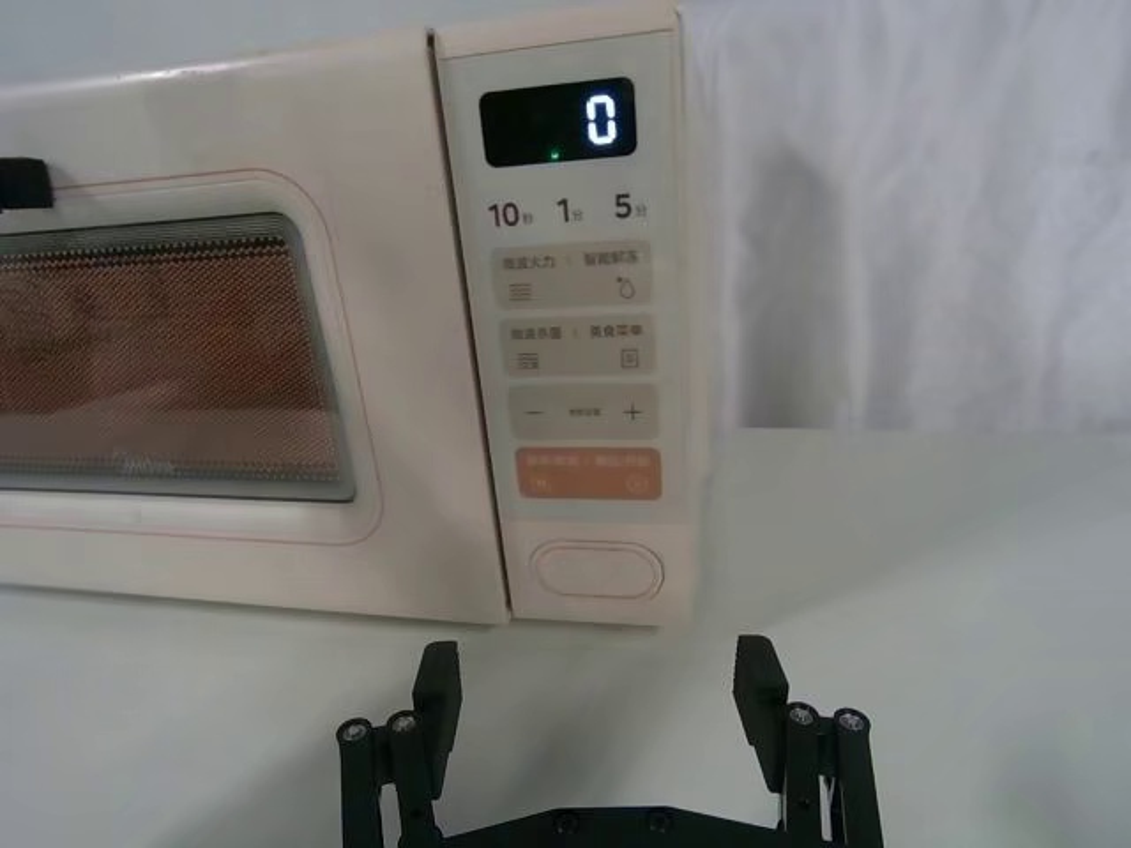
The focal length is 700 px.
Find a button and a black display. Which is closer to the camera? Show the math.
Button: pixel (575, 569), depth ~ 29.8 cm
Black display: pixel (571, 122), depth ~ 22.8 cm
Depths: 22.8 < 29.8
Closer: black display
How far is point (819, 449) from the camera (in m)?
0.478
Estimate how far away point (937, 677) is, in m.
0.282
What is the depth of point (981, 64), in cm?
47.7
